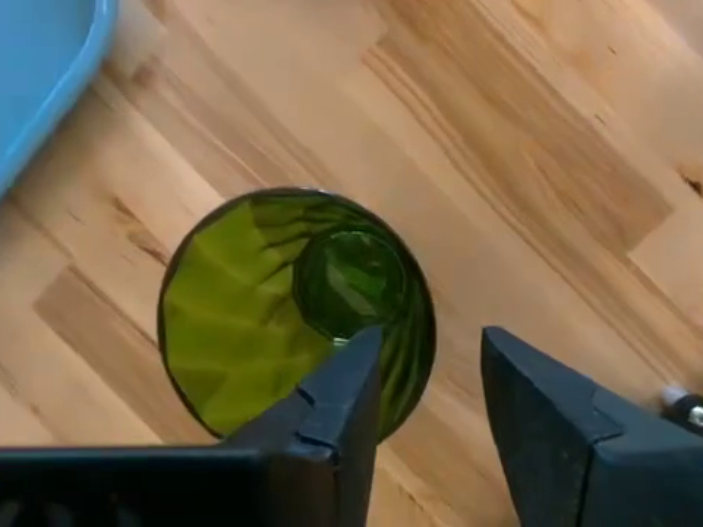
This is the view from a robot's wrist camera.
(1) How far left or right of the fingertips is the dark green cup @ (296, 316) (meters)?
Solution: left by 0.062 meters
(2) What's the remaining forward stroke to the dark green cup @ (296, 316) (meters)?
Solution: about 0.137 meters
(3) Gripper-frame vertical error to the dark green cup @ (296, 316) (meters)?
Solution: down by 0.062 meters
